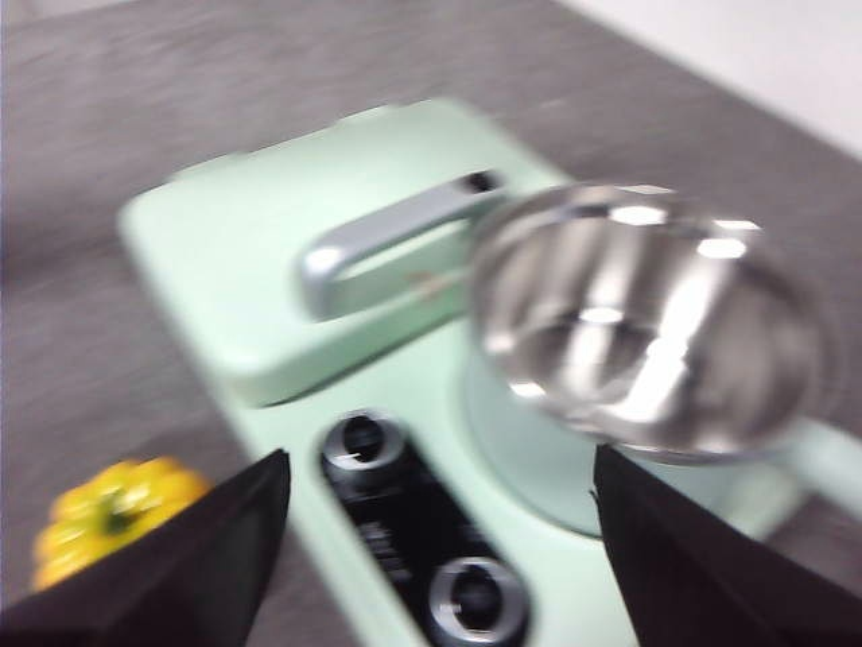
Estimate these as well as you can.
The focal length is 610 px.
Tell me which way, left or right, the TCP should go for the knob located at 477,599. right
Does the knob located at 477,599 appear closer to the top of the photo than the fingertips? no
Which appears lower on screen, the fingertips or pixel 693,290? the fingertips
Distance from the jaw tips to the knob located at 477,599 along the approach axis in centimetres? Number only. 8.6
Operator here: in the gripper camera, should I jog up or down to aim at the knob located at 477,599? down
